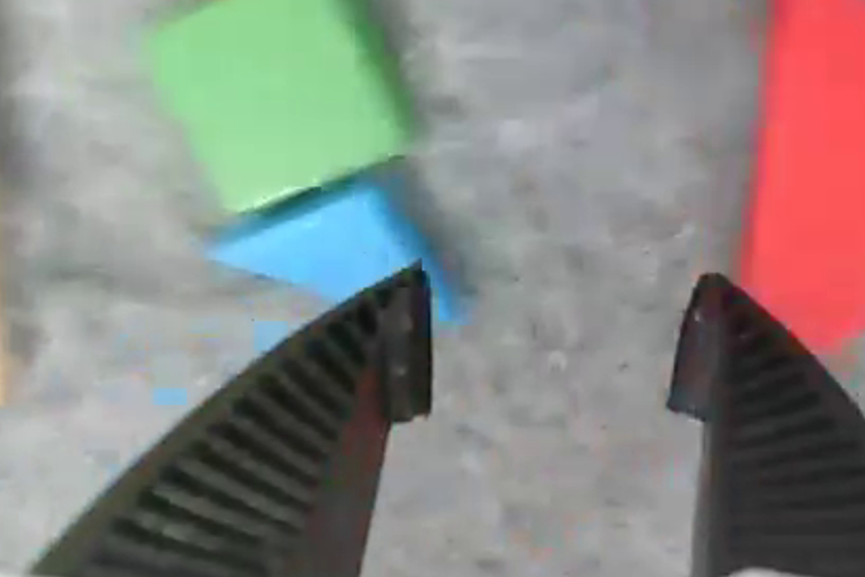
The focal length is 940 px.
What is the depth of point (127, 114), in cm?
17.6
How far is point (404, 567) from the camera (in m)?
0.213
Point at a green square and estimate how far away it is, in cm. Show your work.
Pixel: (276, 80)
Edge pixels: (187, 133), (383, 41)
Size in pixels = √((383 − 187)² + (133 − 41)²) = 217 px
Actual size ≈ 3.8 cm
Distance = focal length × actual size / size in pixels = 940 × 3.8 / 217 = 16.5 cm
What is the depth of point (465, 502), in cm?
20.7
